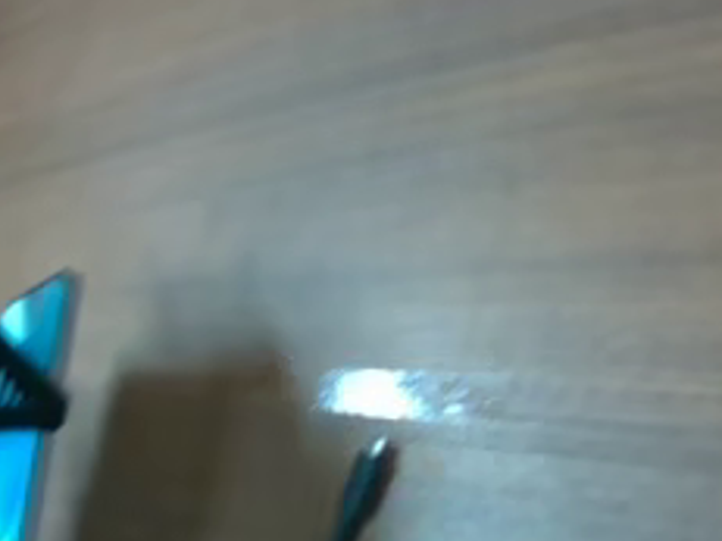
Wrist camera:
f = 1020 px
From where this photo was taken, how far away is the charger near (x=364, y=489)? I need it in cm. Answer: 35.8
How far is the charger near (x=364, y=489) away from the point at (x=170, y=342)? I need it in cm. Answer: 14.9
Depth to the point at (x=501, y=376), please. I need it in cm. Answer: 35.1
How far apart, point to point, are the point at (x=339, y=54) and the point at (x=595, y=236)? I need it in cm. Answer: 18.8
